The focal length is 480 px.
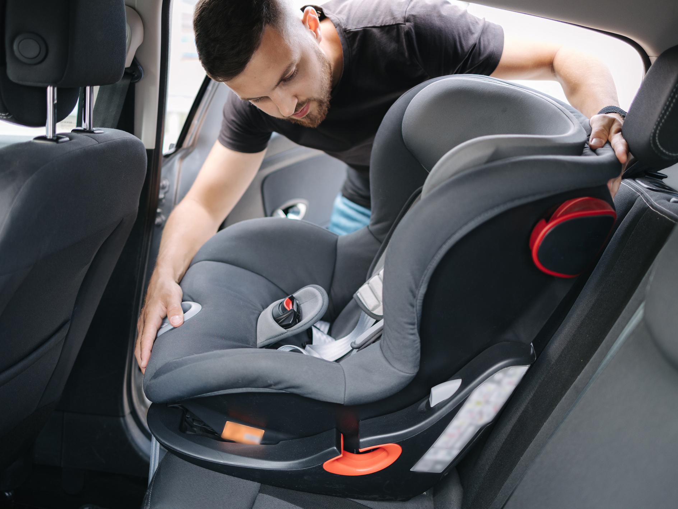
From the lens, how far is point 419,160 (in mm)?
1031

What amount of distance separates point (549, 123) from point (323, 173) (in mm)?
1555

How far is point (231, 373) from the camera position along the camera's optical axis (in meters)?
0.81

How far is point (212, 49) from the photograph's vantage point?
1126 millimetres

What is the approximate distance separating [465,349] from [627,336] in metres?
0.25

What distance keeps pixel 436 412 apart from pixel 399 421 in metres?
0.07

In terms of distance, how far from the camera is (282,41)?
1192 mm

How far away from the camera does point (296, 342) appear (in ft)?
3.66

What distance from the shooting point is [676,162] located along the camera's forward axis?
77 cm

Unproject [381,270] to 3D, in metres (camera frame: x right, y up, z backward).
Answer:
(0.09, -0.03, -1.06)

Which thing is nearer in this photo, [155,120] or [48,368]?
[48,368]

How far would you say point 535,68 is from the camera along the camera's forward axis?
1.34 metres

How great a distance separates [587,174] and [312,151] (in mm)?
1616

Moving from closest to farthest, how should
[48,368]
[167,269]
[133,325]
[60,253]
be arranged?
1. [60,253]
2. [48,368]
3. [167,269]
4. [133,325]

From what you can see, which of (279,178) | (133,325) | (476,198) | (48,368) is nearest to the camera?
(476,198)

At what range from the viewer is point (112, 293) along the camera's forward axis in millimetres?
1436

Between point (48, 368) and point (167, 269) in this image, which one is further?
point (167, 269)

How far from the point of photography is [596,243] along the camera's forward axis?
0.73m

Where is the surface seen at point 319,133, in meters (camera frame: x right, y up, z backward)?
(-0.06, 0.39, -1.52)

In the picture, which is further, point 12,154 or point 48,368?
point 48,368

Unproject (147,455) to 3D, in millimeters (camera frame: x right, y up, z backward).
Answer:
(-602, -632, -1517)

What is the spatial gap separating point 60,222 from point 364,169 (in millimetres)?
1085

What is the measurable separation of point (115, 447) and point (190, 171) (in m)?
0.98
